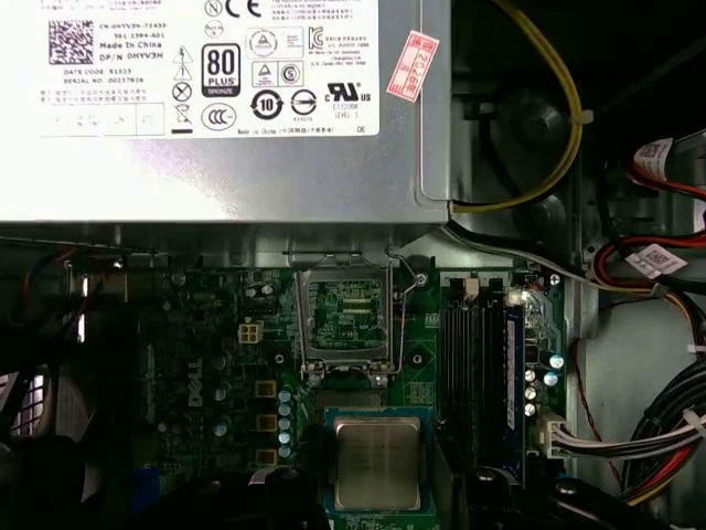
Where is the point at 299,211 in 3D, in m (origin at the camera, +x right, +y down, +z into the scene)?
(-0.012, -0.013, 0.097)

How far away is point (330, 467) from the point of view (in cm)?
15.0

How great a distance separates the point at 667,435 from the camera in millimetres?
181

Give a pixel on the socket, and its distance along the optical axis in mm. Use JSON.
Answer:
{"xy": [345, 320], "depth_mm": 238}

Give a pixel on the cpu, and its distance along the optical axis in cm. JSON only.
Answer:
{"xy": [377, 462], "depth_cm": 15.1}

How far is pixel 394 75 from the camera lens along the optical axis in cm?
9.6

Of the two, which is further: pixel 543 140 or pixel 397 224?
pixel 543 140

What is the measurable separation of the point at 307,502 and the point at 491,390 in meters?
0.162

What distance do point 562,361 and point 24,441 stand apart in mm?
233

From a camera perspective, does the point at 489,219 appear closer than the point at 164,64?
No

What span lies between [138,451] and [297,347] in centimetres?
10.2

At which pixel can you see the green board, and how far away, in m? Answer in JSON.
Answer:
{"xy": [221, 364], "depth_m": 0.237}

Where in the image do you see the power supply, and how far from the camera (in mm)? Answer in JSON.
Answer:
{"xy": [221, 166], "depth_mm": 97}

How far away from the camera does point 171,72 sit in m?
0.097

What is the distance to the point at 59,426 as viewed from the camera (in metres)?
0.155

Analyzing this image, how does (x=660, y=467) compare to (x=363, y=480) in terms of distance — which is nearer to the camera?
(x=363, y=480)

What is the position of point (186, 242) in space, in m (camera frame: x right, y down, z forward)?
(-0.064, -0.011, 0.168)

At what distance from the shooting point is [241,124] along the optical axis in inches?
3.80

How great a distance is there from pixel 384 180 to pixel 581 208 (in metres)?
0.190

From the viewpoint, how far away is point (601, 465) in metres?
0.231

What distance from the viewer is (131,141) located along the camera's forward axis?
9.7 cm
